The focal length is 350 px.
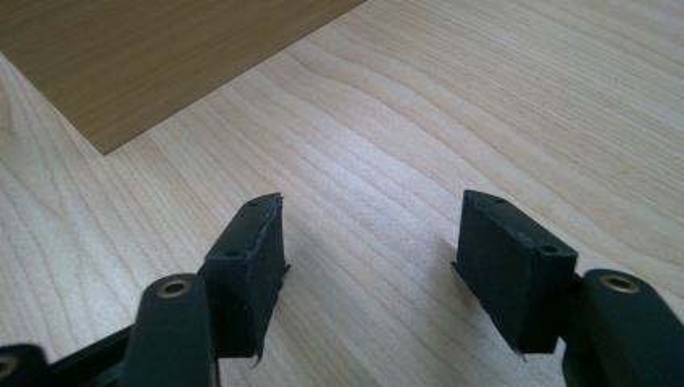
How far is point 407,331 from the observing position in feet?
0.315

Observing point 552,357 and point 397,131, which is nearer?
point 552,357

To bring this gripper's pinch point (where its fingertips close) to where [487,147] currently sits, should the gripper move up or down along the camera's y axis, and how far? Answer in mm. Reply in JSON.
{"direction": "up", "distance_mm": 23}

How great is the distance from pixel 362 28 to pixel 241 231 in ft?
0.439

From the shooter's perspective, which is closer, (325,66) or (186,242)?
(186,242)

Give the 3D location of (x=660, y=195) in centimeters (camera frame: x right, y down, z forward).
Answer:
(10.7, 0.1, 11.7)

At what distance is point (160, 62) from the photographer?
12.4 centimetres

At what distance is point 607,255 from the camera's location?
10.6 centimetres

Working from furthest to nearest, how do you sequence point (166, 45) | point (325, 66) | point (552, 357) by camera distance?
point (325, 66)
point (166, 45)
point (552, 357)

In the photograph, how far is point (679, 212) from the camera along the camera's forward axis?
0.374 ft

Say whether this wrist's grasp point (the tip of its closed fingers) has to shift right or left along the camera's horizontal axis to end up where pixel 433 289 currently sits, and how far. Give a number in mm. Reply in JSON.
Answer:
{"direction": "right", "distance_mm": 18}

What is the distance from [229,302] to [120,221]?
75 millimetres

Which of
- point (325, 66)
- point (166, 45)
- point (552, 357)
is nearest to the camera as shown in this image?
point (552, 357)

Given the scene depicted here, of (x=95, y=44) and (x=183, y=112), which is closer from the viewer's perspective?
(x=95, y=44)

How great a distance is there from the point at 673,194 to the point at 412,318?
100 mm

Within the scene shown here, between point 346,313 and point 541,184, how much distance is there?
3.15 inches

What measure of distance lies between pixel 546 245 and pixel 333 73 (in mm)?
115

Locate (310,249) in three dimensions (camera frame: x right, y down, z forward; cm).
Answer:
(-1.0, 1.7, 10.9)

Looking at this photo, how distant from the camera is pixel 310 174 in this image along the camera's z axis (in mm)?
124

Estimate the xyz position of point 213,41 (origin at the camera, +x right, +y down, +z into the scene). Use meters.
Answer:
(-0.049, -0.058, 0.133)

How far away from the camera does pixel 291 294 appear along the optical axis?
0.102 m

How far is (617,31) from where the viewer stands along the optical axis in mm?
164

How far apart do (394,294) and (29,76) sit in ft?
0.399

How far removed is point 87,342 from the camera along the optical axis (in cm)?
9.6

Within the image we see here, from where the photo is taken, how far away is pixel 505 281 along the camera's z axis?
7.1 cm

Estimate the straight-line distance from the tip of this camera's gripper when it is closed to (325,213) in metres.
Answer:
0.015

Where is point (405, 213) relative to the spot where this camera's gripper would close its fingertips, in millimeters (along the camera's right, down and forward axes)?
(12, 0, 3)
